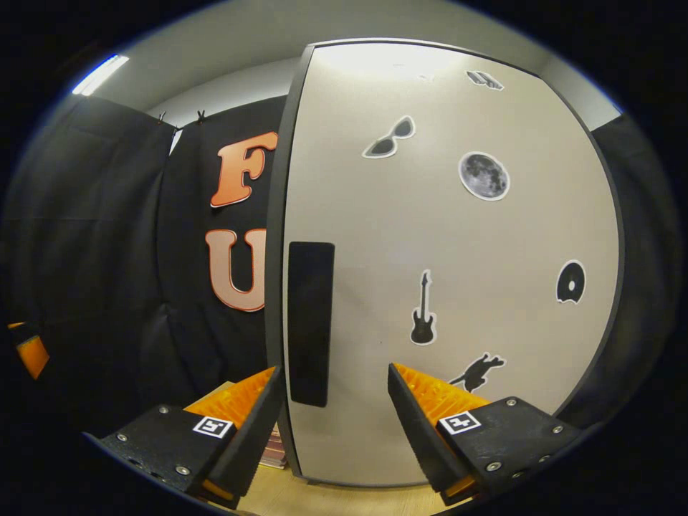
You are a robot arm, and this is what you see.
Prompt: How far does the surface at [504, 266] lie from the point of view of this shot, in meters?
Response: 0.163

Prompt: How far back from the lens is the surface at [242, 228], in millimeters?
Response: 640

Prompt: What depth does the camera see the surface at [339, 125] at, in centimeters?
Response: 19.4

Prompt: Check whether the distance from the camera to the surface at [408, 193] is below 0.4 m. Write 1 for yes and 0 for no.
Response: 1

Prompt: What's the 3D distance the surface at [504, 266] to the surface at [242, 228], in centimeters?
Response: 66.1

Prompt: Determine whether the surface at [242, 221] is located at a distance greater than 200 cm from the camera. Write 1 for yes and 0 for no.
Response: 0

